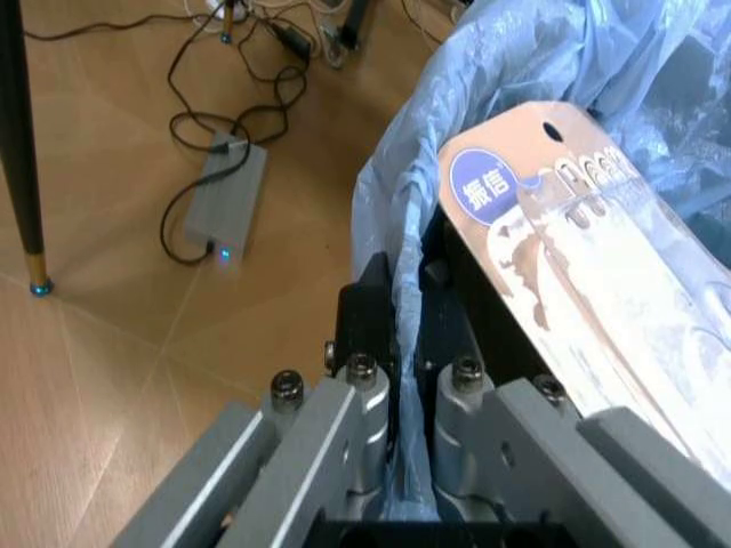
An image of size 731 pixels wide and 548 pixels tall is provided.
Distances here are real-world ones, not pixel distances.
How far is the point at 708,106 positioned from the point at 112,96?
110.1 centimetres

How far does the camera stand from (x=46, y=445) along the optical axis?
593 millimetres

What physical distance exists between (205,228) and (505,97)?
790 mm

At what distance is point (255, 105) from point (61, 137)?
0.461 metres

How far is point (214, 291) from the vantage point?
799mm

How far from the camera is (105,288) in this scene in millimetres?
720

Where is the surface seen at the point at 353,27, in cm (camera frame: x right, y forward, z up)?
(-2.7, 118.5, 60.7)

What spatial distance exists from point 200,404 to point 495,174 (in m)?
0.709

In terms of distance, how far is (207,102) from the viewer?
1.004m

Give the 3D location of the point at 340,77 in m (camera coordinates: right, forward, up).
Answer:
(-0.073, 1.270, 0.522)

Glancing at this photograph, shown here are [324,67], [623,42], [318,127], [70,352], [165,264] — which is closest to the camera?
[623,42]

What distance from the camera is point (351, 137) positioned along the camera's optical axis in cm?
116.7

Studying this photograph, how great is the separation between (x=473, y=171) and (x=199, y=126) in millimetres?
1003

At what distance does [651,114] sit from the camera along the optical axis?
0.498 feet

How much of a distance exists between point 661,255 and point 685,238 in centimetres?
1.8

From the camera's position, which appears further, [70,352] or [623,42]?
[70,352]

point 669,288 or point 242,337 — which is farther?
point 242,337

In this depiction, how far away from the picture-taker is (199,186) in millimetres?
850

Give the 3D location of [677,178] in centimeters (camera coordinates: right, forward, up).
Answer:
(13.1, 15.2, 3.1)

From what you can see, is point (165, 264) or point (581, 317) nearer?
point (581, 317)

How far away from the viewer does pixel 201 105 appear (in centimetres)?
99.0

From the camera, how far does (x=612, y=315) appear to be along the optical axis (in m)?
0.105

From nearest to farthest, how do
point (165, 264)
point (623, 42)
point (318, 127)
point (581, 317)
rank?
point (581, 317) < point (623, 42) < point (165, 264) < point (318, 127)
